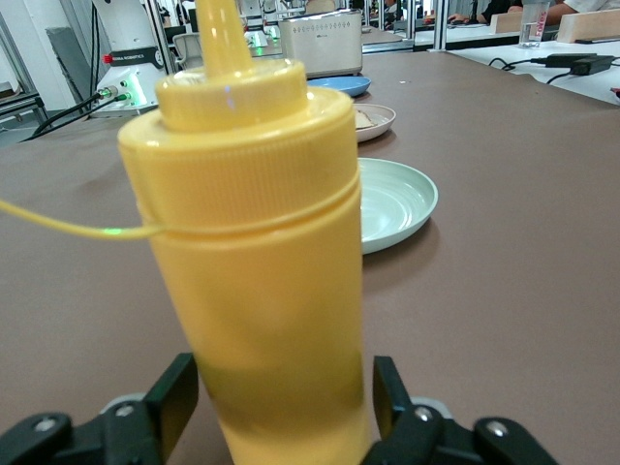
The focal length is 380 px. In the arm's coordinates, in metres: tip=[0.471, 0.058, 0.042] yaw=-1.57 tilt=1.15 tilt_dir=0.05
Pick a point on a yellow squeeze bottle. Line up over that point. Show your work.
Yellow squeeze bottle: pixel (242, 165)
Spot straight below the gripper: (301, 435)
Error right in the image ≈ 0.008 m (as if seen from straight overhead; perspective puts the point's pixel left of the landing spot)
Error up in the image ≈ -0.039 m (as if seen from straight overhead; perspective puts the point's pixel above the landing spot)
Image right, in the arm's axes = (cos(yaw), sin(yaw)) = (cos(-1.57), sin(-1.57)) = (0.001, -1.000)
Image up, in the arm's axes = (-sin(yaw), cos(yaw)) = (1.000, 0.001)
Move = error right · image right + error up · image up = 0.008 · (0.001, -1.000) + (-0.039) · (1.000, 0.001) = (-0.039, -0.008) m
Target = tip + move = (0.471, 0.058) + (-0.039, -0.008) = (0.432, 0.050) m
Length of the move = √((-0.039)² + (-0.008)²) = 0.040 m
Lined up already (within 0.02 m)? 0.040 ≥ 0.02, so no
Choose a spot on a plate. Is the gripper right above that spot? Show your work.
Plate: pixel (399, 194)
Spot straight below the gripper: (301, 435)
Error right in the image ≈ 0.102 m
Error up in the image ≈ 0.249 m
Image right, in the arm's axes = (cos(yaw), sin(yaw)) = (cos(-1.57), sin(-1.57)) = (0.001, -1.000)
Image up, in the arm's axes = (-sin(yaw), cos(yaw)) = (1.000, 0.001)
Move = error right · image right + error up · image up = 0.102 · (0.001, -1.000) + 0.249 · (1.000, 0.001) = (0.249, -0.102) m
Target = tip + move = (0.471, 0.058) + (0.249, -0.102) = (0.720, -0.044) m
Length of the move = √(0.249² + (-0.102)²) = 0.269 m
Lined up (within 0.02 m)? 0.269 ≥ 0.02, so no
